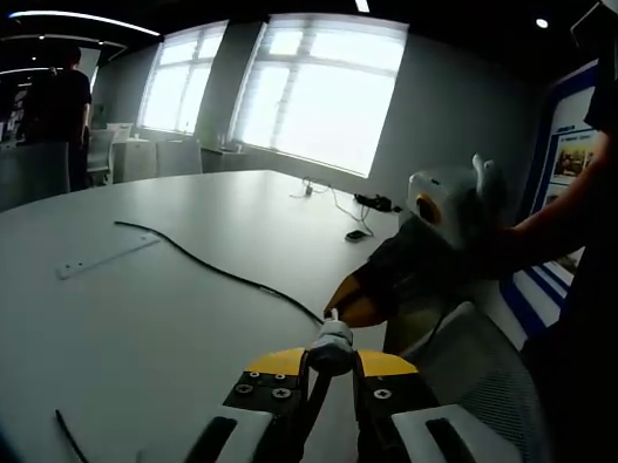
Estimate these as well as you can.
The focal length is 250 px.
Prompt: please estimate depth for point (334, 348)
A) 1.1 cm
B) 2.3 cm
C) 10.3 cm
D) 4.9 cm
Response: C)

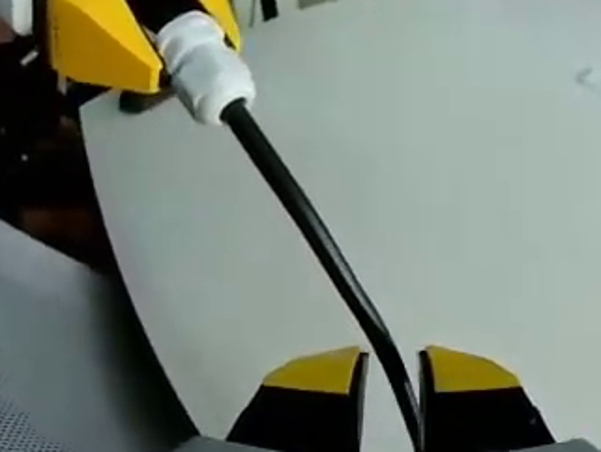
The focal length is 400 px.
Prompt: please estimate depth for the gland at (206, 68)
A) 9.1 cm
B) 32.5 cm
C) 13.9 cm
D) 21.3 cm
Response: A)

